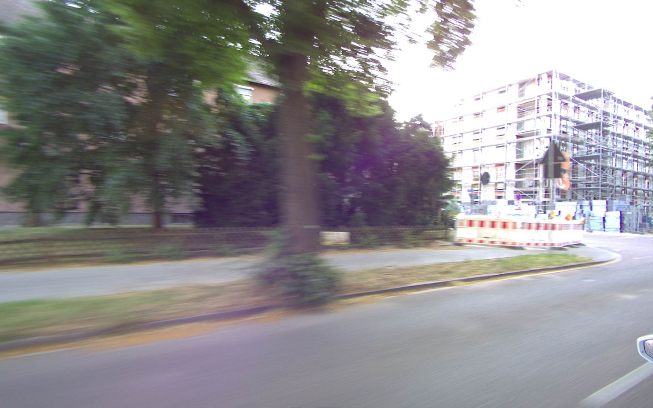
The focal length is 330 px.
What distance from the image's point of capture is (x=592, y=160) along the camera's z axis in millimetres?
37192

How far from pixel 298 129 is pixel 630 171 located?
55.5 m

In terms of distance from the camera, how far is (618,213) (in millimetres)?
29315

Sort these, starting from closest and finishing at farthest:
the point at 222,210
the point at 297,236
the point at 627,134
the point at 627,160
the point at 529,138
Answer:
the point at 297,236, the point at 222,210, the point at 529,138, the point at 627,134, the point at 627,160

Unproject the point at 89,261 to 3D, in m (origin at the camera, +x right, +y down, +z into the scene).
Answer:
(-5.16, 1.14, 7.23)

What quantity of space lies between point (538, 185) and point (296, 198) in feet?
117

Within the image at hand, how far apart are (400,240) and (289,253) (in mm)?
7155

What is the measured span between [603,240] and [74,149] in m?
22.8

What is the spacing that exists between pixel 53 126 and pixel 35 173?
1467 mm

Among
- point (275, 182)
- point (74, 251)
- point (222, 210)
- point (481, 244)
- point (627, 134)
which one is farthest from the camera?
point (627, 134)

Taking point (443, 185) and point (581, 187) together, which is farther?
point (581, 187)

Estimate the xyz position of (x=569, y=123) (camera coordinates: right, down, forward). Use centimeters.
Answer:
(2445, -812, 3401)

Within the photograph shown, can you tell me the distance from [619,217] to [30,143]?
39.6m

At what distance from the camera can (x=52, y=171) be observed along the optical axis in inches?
393

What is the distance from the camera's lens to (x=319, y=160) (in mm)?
14115

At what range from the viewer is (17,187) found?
10560 millimetres

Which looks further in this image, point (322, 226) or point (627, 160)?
point (627, 160)

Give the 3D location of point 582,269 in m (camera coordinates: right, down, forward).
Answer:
(6.48, 1.54, 8.55)

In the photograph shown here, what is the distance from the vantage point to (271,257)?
5437 millimetres

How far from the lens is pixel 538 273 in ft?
25.7

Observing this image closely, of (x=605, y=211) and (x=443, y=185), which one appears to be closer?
(x=443, y=185)

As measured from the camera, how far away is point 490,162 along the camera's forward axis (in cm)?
3842

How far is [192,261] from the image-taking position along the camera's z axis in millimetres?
7637
